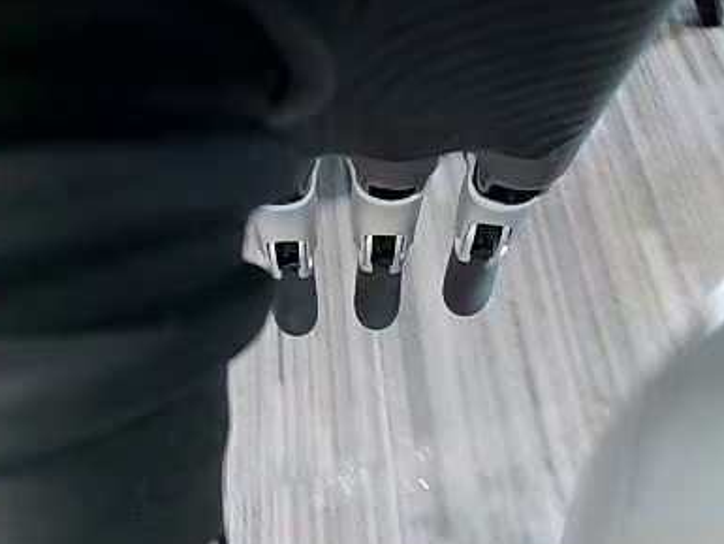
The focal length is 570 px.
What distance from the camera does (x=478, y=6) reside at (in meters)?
0.06

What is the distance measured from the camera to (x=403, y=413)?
661 millimetres

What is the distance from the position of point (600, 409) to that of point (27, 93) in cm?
60.4

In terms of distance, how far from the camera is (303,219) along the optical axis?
0.15 m

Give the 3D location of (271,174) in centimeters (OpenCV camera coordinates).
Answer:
(-1.0, -1.0, 6.2)

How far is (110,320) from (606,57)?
6.7cm

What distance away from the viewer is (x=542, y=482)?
0.55 meters

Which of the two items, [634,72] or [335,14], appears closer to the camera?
[335,14]

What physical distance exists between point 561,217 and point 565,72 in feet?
2.13

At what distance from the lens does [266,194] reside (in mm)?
63

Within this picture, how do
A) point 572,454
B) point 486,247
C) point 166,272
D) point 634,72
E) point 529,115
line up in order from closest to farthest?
point 166,272 → point 529,115 → point 486,247 → point 572,454 → point 634,72

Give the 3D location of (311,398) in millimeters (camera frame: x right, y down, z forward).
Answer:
(-68, 166, 732)

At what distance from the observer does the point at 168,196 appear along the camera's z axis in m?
0.05

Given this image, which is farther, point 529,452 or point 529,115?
point 529,452

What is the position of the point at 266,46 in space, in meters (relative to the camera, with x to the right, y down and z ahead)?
(-0.009, -0.020, 0.055)

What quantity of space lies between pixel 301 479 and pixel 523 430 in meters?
0.28

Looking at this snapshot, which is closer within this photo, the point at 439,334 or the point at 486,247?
the point at 486,247

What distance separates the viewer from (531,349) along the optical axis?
629 millimetres

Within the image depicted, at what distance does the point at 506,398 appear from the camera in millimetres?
614

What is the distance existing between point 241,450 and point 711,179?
2.106 feet

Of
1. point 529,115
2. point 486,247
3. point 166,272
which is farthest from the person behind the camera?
point 486,247

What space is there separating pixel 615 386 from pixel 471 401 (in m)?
0.15

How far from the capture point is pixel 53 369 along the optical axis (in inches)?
1.91
